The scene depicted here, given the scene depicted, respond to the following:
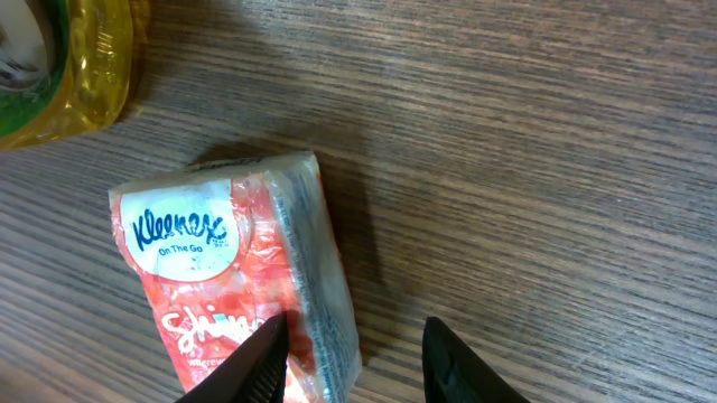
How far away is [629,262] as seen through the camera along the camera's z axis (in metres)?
0.08

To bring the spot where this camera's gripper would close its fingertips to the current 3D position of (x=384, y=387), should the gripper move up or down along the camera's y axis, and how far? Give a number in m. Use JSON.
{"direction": "down", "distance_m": 0.026}

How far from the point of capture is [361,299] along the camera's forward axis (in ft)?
0.36

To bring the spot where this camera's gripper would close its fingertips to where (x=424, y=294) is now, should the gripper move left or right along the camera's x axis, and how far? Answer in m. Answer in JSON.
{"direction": "right", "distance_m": 0.020}

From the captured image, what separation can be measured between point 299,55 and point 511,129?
0.06m

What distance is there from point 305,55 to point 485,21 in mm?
44

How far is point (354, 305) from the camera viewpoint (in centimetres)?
11.2

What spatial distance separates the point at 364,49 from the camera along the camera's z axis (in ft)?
0.29

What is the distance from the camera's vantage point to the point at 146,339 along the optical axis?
0.499ft

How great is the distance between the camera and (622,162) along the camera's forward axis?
78 millimetres

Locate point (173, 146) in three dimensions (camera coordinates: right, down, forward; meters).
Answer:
(-0.058, -0.018, 0.116)

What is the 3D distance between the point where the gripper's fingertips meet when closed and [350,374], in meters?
0.02

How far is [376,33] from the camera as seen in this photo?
0.282 feet

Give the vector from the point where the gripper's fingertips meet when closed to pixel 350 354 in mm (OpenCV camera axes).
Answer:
(-1, 10, 12)

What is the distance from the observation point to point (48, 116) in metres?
0.10

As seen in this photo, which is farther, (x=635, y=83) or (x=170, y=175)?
(x=170, y=175)

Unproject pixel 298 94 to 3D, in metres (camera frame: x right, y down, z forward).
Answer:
(-0.015, -0.028, 0.097)

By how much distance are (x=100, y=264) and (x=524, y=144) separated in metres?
0.16

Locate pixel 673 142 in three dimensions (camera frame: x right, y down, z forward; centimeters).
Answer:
(6.6, -1.2, 7.4)

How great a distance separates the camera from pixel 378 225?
101 mm

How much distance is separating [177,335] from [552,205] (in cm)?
10.5

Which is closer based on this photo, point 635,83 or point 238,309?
point 635,83

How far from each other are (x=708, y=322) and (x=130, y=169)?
0.552 feet

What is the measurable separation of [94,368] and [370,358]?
0.14 m

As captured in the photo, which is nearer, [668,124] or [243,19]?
[668,124]
